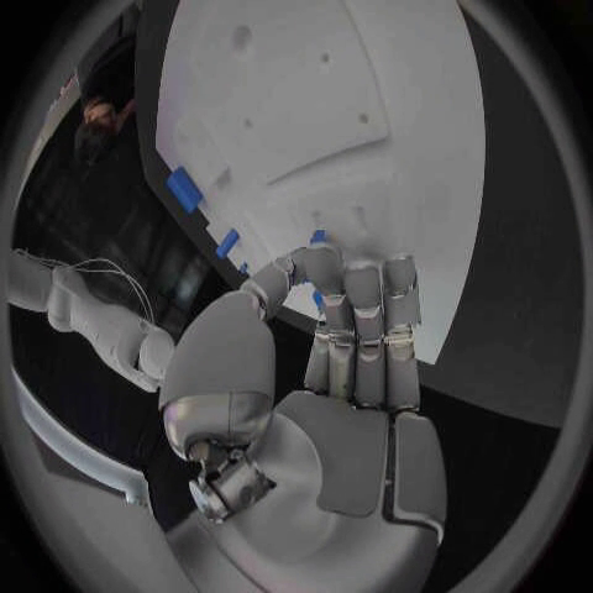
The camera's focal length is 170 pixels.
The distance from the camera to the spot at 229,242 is 0.216 m.
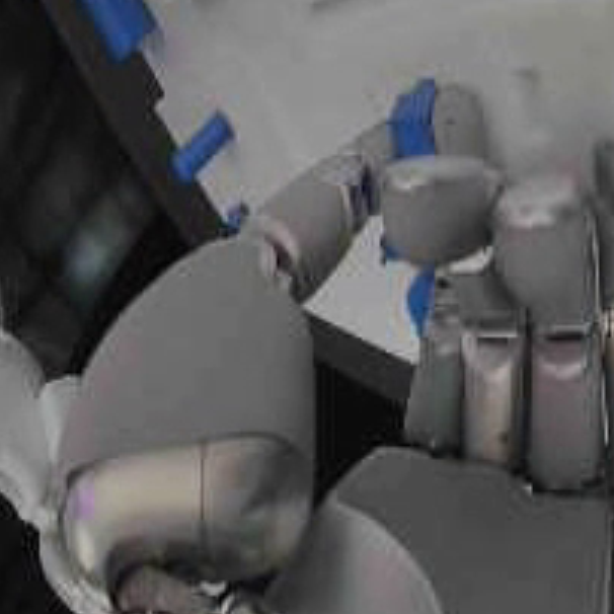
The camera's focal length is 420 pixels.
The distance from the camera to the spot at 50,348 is 1.199 m.
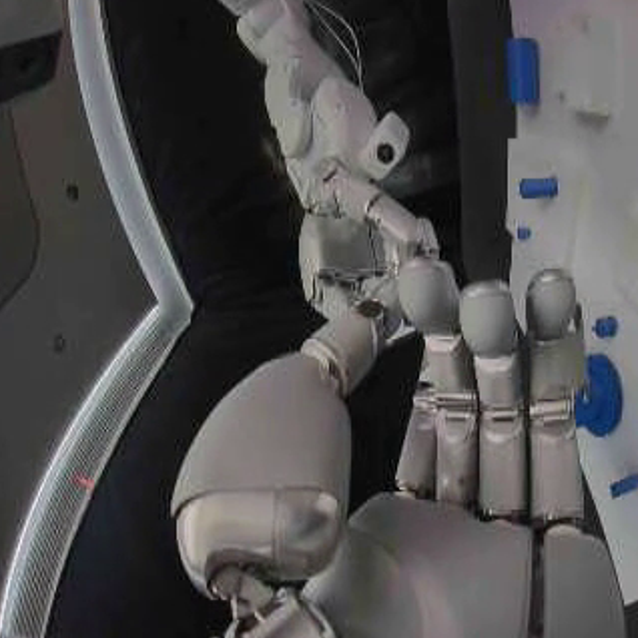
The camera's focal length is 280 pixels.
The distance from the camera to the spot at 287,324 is 1.338 m.
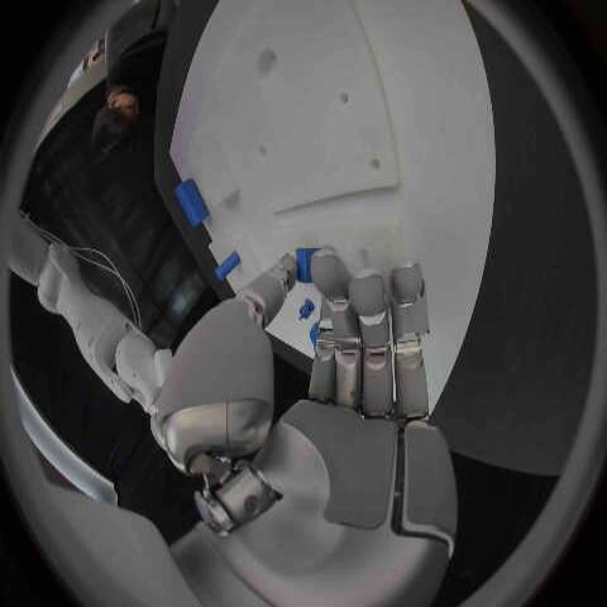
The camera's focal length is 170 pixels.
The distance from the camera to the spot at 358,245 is 0.107 m.
